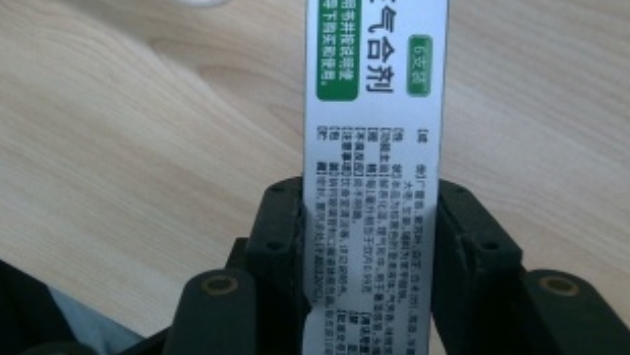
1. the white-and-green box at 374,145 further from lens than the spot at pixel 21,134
no
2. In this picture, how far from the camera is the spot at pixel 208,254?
22.3 centimetres
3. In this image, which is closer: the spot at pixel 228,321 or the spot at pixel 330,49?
the spot at pixel 228,321
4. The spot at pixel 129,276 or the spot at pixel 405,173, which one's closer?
the spot at pixel 405,173
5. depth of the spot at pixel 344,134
9.2 centimetres
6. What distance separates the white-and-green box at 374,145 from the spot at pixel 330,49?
2.2 centimetres
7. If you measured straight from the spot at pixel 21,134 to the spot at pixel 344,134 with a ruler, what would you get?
20.5 centimetres
